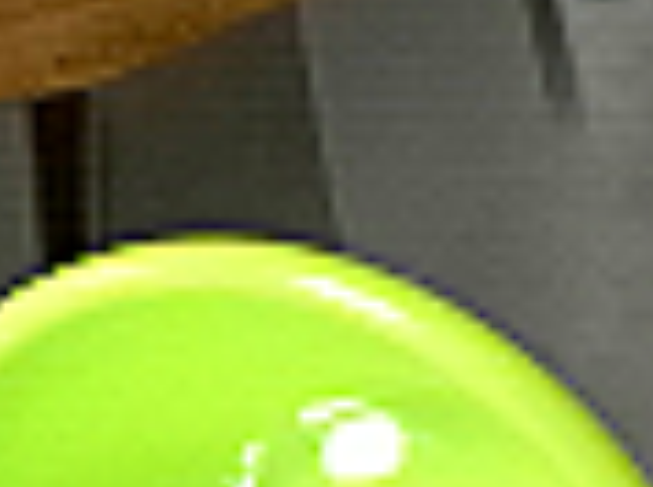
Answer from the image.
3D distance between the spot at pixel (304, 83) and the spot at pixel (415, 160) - 0.11 m.
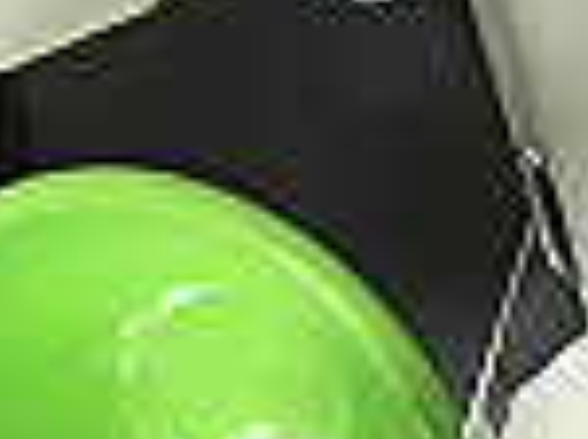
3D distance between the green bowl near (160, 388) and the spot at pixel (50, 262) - 0.04 m.
